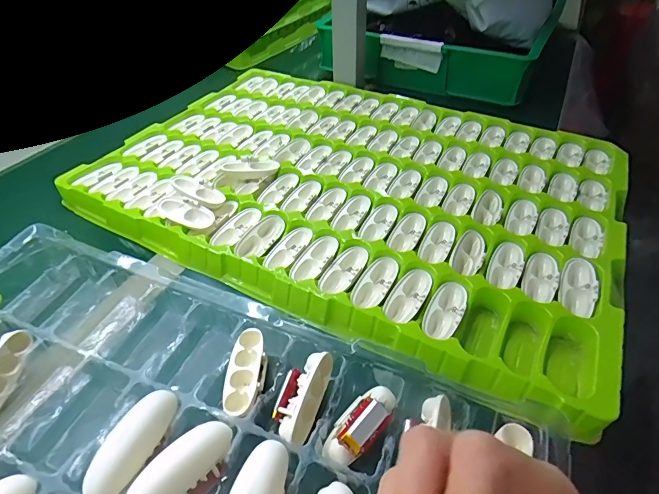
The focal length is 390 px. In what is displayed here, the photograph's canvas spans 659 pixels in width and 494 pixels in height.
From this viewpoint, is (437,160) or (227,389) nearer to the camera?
(227,389)

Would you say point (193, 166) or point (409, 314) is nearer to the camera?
point (409, 314)

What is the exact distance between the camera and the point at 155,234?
0.403 m

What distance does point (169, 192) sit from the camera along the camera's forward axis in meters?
0.447

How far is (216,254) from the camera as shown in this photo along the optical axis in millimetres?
368

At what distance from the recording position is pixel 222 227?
406 mm

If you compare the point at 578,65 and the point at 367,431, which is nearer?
the point at 367,431

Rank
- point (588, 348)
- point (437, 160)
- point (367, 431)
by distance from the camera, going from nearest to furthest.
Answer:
point (367, 431), point (588, 348), point (437, 160)

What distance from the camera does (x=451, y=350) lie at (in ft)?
0.939

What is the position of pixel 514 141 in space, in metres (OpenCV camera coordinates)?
(0.247, -0.141, 0.525)

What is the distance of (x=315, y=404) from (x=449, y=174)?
305 millimetres

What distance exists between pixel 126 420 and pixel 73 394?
8.1 centimetres

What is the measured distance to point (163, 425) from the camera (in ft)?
0.832

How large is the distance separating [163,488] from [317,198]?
0.303 metres

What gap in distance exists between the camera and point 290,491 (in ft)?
0.735

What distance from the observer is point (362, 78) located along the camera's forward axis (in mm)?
642

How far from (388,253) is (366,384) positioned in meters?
0.124

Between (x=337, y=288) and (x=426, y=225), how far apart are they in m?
0.120

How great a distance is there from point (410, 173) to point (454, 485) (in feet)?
1.299

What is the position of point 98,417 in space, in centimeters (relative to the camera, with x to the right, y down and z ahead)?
(-17.1, 12.7, 29.1)

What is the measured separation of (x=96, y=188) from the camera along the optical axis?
46.1 cm

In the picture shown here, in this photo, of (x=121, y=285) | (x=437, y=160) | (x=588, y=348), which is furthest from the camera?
(x=437, y=160)

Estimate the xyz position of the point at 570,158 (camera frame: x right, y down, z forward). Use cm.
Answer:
(30.3, -11.2, 49.5)
